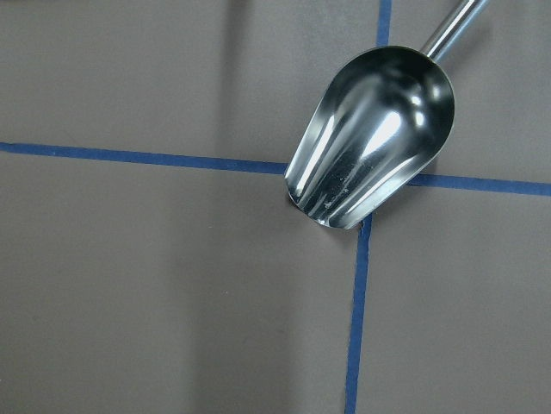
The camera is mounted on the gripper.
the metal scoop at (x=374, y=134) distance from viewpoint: 0.317 m
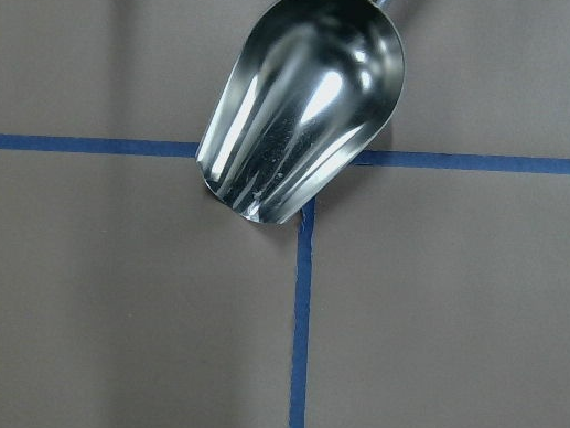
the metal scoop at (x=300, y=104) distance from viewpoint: 0.316 m
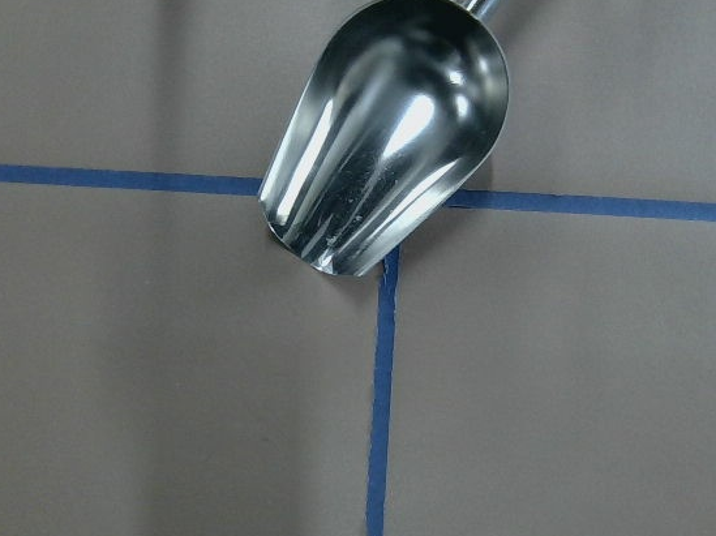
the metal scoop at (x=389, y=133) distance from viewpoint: 0.313 m
